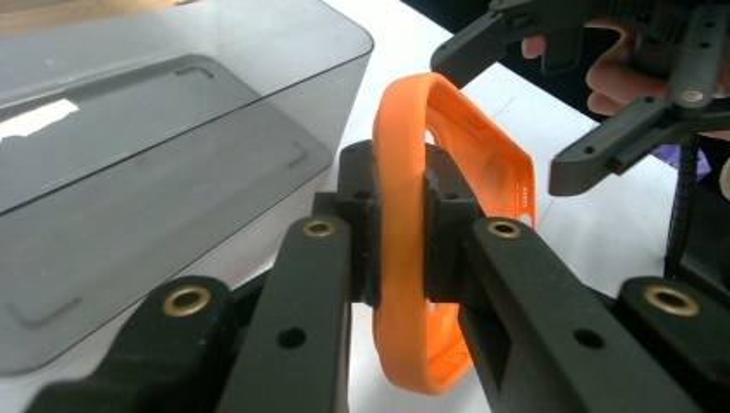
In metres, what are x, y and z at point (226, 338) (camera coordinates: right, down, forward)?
(-0.022, 0.021, 0.060)

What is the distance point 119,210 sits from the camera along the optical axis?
0.443 feet

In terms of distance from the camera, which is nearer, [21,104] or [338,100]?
[338,100]

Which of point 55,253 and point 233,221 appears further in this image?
point 233,221

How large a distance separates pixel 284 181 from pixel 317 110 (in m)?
0.053

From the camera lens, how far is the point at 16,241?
108mm

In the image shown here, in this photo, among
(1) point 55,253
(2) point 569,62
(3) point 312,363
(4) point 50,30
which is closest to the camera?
(3) point 312,363

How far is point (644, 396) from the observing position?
0.137ft

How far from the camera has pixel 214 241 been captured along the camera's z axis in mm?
215

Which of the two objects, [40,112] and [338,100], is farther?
[40,112]

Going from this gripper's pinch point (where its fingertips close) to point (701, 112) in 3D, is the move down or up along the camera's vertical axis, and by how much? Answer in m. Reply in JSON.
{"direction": "up", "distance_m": 0.030}

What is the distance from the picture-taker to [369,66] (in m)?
0.392

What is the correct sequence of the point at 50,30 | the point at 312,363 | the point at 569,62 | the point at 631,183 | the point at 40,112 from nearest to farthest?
the point at 312,363, the point at 569,62, the point at 40,112, the point at 50,30, the point at 631,183

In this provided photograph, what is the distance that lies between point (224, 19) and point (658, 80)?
11.64 inches

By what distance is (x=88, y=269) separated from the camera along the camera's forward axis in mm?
143

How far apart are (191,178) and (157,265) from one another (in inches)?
2.25

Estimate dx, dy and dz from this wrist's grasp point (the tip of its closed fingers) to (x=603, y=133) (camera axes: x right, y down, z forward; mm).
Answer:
(83, -22, 29)

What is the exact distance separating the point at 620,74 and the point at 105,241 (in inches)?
9.79

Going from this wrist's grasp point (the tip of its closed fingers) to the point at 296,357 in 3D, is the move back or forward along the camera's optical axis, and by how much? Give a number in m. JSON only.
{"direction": "back", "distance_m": 0.059}

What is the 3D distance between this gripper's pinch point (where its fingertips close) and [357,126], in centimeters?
22.6

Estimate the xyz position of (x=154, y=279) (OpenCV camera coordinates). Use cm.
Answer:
(-10.8, 3.7, 18.9)

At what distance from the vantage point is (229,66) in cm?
31.9

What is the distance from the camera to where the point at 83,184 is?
0.374 feet

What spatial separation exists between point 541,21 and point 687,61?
6.7 cm

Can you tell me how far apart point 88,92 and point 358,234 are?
27.5 cm

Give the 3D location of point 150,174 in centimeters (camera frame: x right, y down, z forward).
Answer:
(-7.8, -1.2, 13.5)

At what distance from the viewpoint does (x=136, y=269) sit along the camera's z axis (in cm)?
17.1
